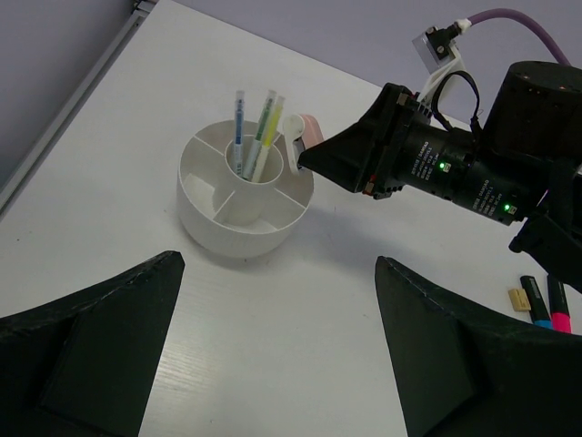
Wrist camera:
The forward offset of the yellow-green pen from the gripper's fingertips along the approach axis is 0.227 m.
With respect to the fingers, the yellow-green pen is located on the left.
